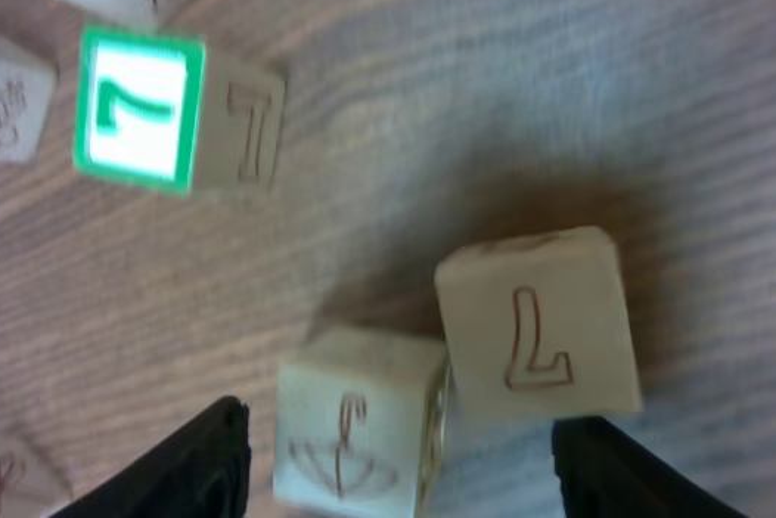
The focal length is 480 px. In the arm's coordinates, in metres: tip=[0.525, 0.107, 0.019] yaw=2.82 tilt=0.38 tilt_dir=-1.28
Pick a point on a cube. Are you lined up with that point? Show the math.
Cube: pixel (530, 294)
Spot straight below the gripper: (411, 425)
Gap right in the image: about 0.022 m
Gap up in the image: about 0.029 m
Image right, in the arm's axes = (cos(yaw), sin(yaw)) = (cos(2.82), sin(2.82)) = (-0.949, 0.316)
Image up, in the arm's axes = (-sin(yaw), cos(yaw)) = (-0.316, -0.949)
Move = gap right * image right + gap up * image up = 0.022 * (-0.949, 0.316) + 0.029 * (-0.316, -0.949) = (-0.030, -0.021) m
New position = tip + move = (0.525, 0.107) + (-0.030, -0.021) = (0.495, 0.086) m
Length of the move = sqrt((-0.030)^2 + (-0.021)^2) = 0.037 m
Lined up (within 0.02 m)? 0.037 >= 0.02, so no
